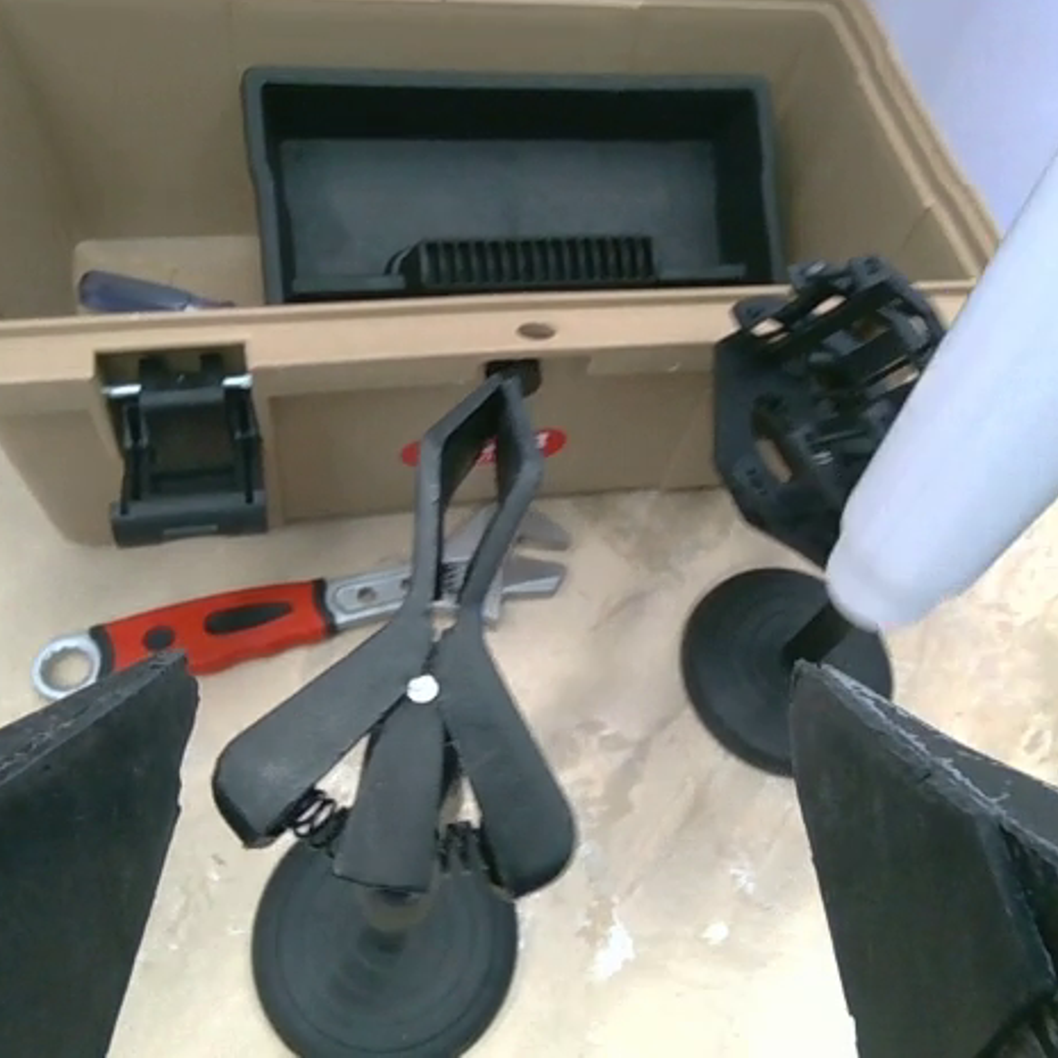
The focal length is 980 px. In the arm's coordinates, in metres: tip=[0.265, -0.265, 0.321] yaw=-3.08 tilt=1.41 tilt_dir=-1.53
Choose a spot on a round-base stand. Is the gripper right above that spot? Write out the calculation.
Round-base stand: pixel (385, 988)
Where the gripper would land: (492, 680)
Gap right in the picture ≈ -0.015 m
Gap up in the picture ≈ -0.008 m
Picture right, in the arm's axes = (cos(yaw), sin(yaw)) = (cos(-3.08), sin(-3.08)) = (-0.998, -0.062)
Picture up, in the arm's axes = (-sin(yaw), cos(yaw)) = (0.062, -0.998)
Move = gap right · picture right + gap up · picture up = -0.015 · (-0.998, -0.062) + (-0.008) · (0.062, -0.998) = (0.014, 0.009) m
Target = tip + move = (0.265, -0.265) + (0.014, 0.009) = (0.279, -0.256) m
Distance to move = √(0.014² + 0.009²) = 0.017 m
Lined up (within 0.02 m)? 0.017 < 0.02, so yes
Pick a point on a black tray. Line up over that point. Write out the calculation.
Black tray: pixel (453, 183)
Where the gripper would land: (492, 680)
Gap right in the picture ≈ -0.012 m
Gap up in the picture ≈ 0.383 m
Picture right, in the arm's axes = (cos(yaw), sin(yaw)) = (cos(-3.08), sin(-3.08)) = (-0.998, -0.062)
Picture up, in the arm's axes = (-sin(yaw), cos(yaw)) = (0.062, -0.998)
Move = gap right · picture right + gap up · picture up = -0.012 · (-0.998, -0.062) + 0.383 · (0.062, -0.998) = (0.036, -0.381) m
Target = tip + move = (0.265, -0.265) + (0.036, -0.381) = (0.301, -0.646) m
Distance to move = √(0.036² + (-0.381)²) = 0.383 m
Lined up before moving (within 0.02 m)? 0.383 ≥ 0.02, so no
